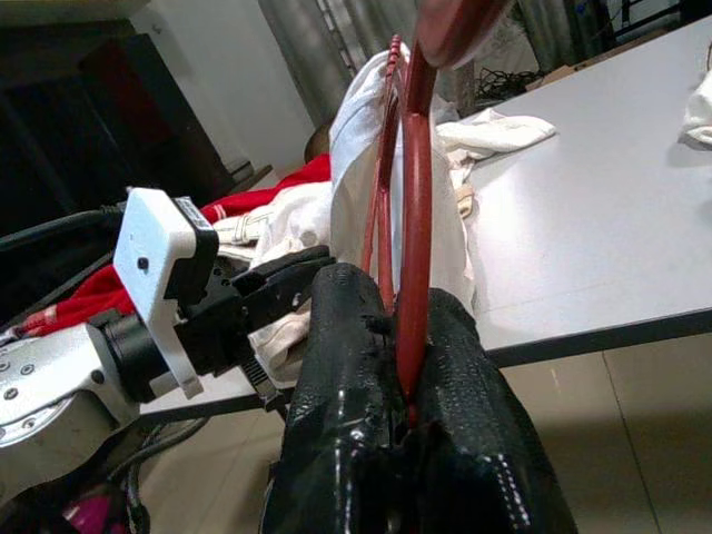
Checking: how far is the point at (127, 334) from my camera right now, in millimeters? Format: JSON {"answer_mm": 223}
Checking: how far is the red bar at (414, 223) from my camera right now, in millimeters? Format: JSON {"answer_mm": 68}
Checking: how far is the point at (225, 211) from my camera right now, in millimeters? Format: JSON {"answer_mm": 573}
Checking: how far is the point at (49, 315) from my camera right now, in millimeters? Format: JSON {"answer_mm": 519}
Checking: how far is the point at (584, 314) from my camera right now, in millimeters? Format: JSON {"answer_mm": 259}
